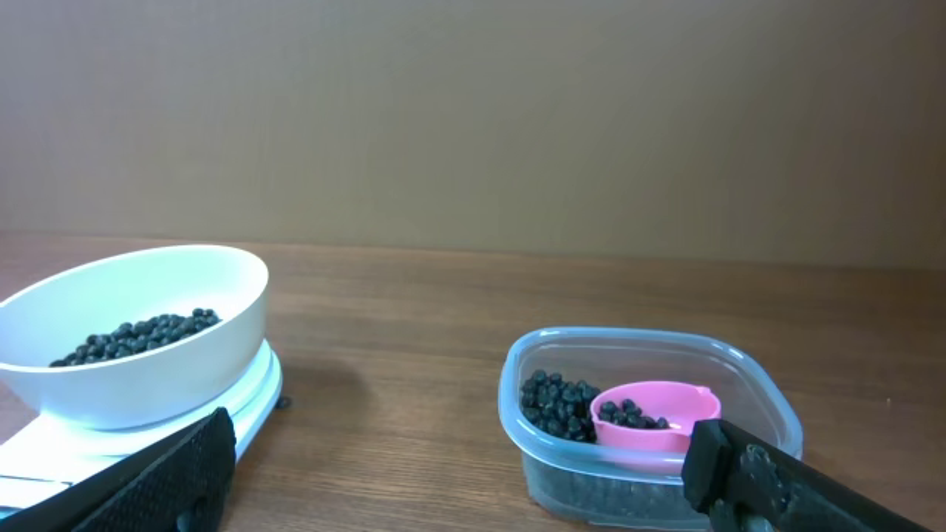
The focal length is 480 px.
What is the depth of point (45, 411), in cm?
27.5
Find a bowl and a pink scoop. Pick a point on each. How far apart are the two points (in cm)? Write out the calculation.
Bowl: at (126, 392), depth ≈ 26.7 cm
Pink scoop: at (677, 401), depth ≈ 31.3 cm
Difference in the image plane ≈ 33.0 cm
Depth difference = 31.3 - 26.7 = 4.6 cm
Straight-line distance = sqrt(difference in the image plane^2 + depth difference^2) = sqrt(33.0^2 + 4.6^2) = 33.3 cm
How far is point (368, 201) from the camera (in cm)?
63.0
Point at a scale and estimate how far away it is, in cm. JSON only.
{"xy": [53, 452], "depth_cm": 29.9}
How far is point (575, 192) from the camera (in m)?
0.592
